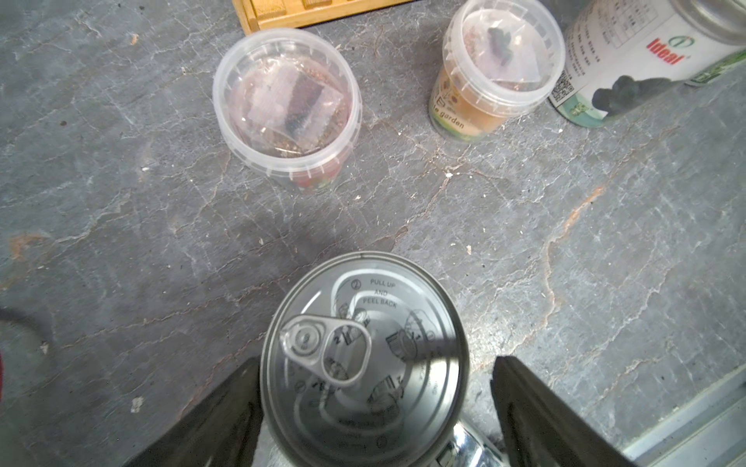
### how far sideways is the pull-tab tin at (363, 355) from the tool tip
left 0.2 inches

### What advance is still needed to bring the fingertips level with the brown-filled tub at (497, 68)?
[A] 4.2 inches
[B] 2.8 inches
[C] 6.3 inches
[A]

### How far is the brown-filled tub at (497, 68) displaced sideways from the gripper fingers?
[A] left 2.7 inches
[B] right 2.7 inches
[B]

### Seen from my wrist camera, is the brown-filled tub at (497, 68) above or below my line, and how far?
[A] up 3.8 inches
[B] down 3.8 inches
[A]

